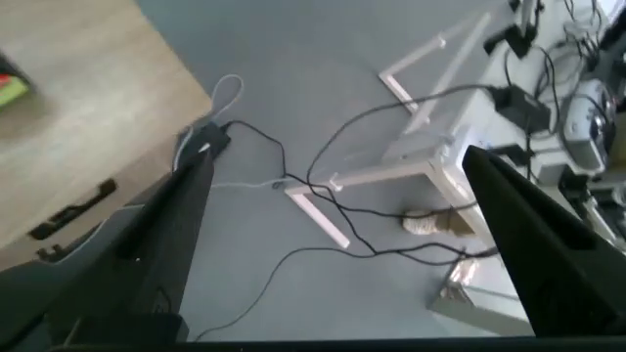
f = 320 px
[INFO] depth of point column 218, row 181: 1051 mm
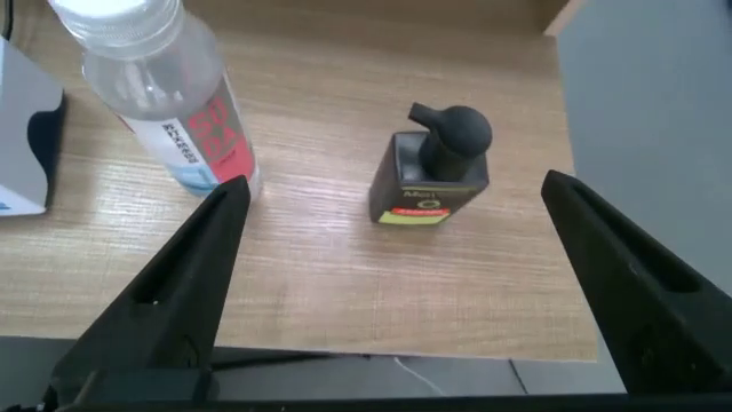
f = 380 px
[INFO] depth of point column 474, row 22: 399 mm
